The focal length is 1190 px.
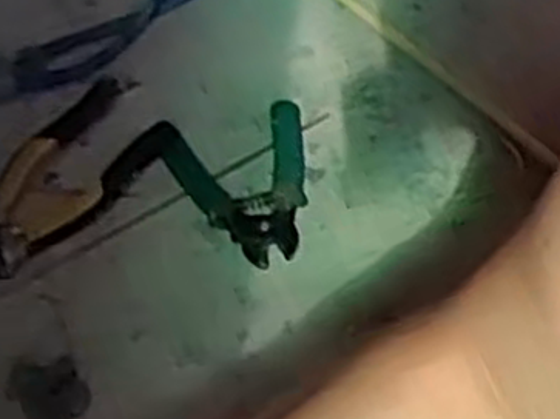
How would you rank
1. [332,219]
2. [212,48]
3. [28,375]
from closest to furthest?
1. [28,375]
2. [332,219]
3. [212,48]

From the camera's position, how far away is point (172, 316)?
67.8 centimetres

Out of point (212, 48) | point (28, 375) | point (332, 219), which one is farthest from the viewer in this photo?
point (212, 48)

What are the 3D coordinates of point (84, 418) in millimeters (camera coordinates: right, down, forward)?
(-104, 111, 642)

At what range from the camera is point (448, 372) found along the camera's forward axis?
12.23 inches

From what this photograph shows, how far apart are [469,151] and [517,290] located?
466 millimetres

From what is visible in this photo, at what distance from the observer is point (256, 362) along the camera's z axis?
664mm

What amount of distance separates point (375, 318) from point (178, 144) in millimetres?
171

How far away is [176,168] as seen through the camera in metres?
0.743

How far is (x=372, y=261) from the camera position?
71.6 cm

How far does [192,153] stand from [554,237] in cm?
49.0

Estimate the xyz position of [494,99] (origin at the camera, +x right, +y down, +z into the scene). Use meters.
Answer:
(0.146, -0.075, 0.801)

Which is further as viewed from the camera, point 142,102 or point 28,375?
point 142,102

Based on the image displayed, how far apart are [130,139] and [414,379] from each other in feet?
1.612

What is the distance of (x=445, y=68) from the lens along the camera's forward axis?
32.25 inches

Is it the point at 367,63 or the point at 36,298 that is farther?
the point at 367,63

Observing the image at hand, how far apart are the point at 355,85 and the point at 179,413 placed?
0.900 feet

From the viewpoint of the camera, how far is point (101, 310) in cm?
68.0

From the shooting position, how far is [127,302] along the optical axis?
683 millimetres

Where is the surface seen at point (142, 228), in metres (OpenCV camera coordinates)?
(-0.082, 0.012, 0.720)

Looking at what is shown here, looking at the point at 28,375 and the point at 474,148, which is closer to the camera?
the point at 28,375

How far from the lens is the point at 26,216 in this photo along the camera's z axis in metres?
0.729

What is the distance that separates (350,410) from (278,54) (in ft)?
1.705
